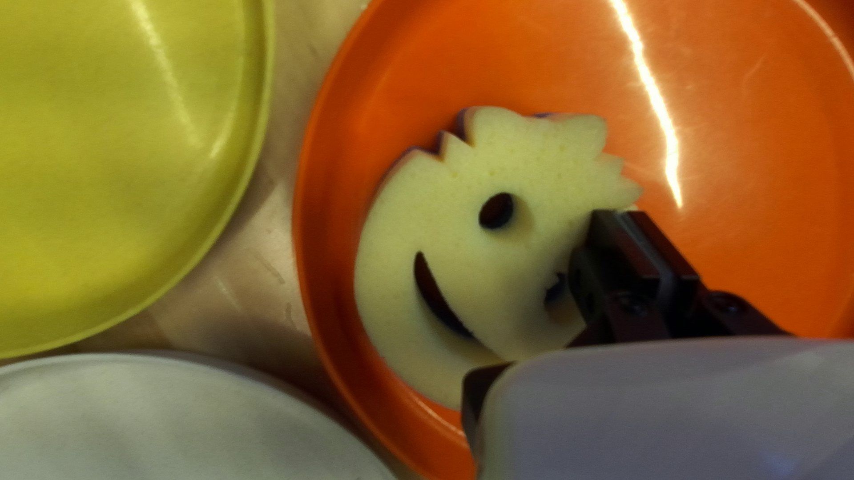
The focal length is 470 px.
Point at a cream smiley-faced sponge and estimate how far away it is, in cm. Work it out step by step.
Pixel: (525, 266)
Endpoints: (423, 394), (541, 115)
Span in the image = √((541 - 423)² + (394 - 115)²) = 303 px
Actual span ≈ 10.0 cm
Distance from the camera = focal length · actual span / span in the image = 470 · 10.0 / 303 = 15.5 cm
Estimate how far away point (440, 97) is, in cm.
17.4
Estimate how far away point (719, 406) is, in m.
0.068
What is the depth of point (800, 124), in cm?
18.4
